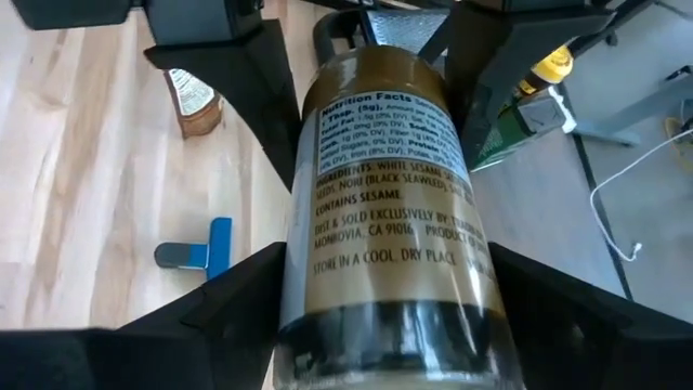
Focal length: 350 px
- Check if the small brown-lidded jar at <193, 103> is closer to camera than the point at <231, 326>. Reply YES or NO.
- NO
- For this image, determine the depth of the point at <656, 183>. [metres]
- The point at <656, 183> has a depth from the camera of 2.199 m.
- Checking: how far is the point at <75, 202> from my camera right now in metres?
- The point at <75, 202> lies at roughly 0.318 m from the camera.
- Determine whether the point at <666, 190> is positioned at a distance of less than 1 m from the camera. Reply YES or NO.
- NO
